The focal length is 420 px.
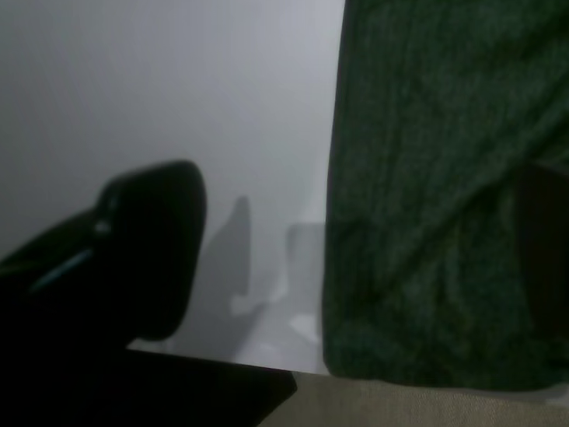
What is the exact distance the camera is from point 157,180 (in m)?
0.080

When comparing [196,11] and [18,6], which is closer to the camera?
[196,11]

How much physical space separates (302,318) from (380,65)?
0.115 metres

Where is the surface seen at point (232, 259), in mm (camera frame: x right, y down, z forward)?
(-23, 22, 212)

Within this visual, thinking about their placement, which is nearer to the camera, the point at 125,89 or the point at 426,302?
the point at 426,302

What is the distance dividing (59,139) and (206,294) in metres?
0.118

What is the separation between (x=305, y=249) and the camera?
0.621 feet

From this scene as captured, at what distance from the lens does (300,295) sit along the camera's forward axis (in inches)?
7.69

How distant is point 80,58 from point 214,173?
9.6 cm

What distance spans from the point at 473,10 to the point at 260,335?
16.8 cm

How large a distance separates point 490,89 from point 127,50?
16.9cm

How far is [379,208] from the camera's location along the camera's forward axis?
0.167m

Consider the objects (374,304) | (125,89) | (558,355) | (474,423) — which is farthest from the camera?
(474,423)

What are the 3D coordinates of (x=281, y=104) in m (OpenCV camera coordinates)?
(-0.001, -0.046, 0.182)

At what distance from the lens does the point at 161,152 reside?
0.220m

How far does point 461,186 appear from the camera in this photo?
0.489 ft

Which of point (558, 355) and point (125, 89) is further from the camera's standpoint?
point (125, 89)

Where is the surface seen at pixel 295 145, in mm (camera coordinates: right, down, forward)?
(5, -29, 182)

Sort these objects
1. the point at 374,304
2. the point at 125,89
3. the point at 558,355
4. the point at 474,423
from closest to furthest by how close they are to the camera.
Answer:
the point at 558,355 → the point at 374,304 → the point at 125,89 → the point at 474,423

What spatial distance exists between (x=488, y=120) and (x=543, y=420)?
36.44 inches

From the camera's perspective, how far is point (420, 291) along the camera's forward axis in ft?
0.537

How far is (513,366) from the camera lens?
5.77 inches

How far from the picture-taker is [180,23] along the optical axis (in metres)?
0.200
